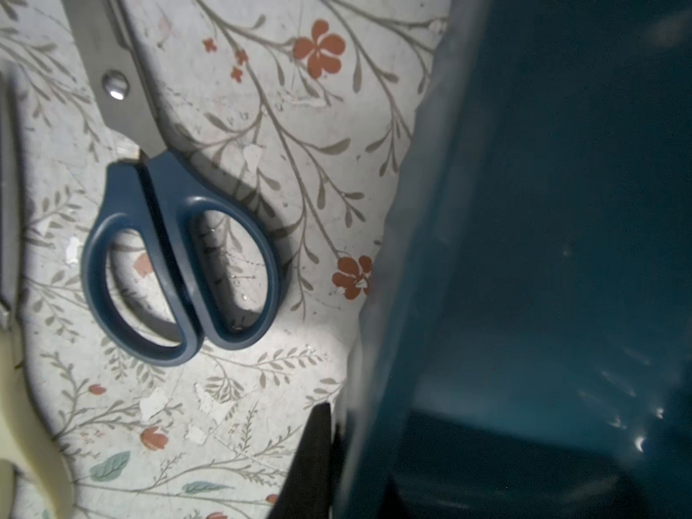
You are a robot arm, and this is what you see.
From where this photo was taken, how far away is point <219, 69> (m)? approximately 0.095m
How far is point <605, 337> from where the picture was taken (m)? approximately 0.122m
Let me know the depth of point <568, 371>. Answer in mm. approximately 126mm
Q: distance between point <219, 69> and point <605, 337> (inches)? approximately 6.9in
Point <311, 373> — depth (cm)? approximately 13.5cm
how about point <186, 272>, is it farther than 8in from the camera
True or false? false
